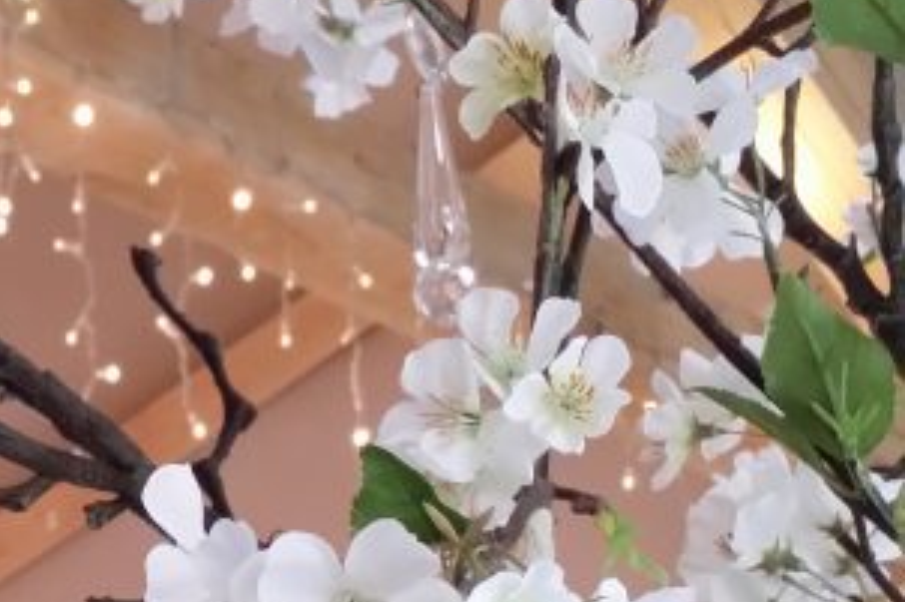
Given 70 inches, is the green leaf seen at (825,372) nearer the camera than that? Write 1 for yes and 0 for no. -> 1
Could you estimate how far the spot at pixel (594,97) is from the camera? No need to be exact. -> 35 inches
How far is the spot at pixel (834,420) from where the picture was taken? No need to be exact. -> 33 inches
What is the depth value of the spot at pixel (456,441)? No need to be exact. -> 32 inches
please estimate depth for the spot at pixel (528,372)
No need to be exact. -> 32 inches
